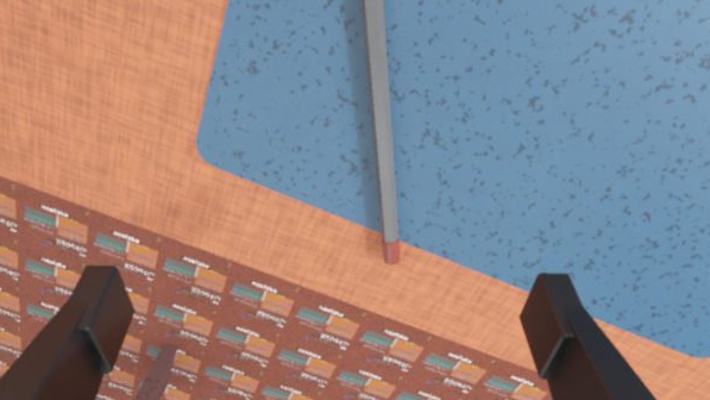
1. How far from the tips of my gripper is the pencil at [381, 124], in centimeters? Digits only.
10.0
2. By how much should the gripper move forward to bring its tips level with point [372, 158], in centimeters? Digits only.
10.2
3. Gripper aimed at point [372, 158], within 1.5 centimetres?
No
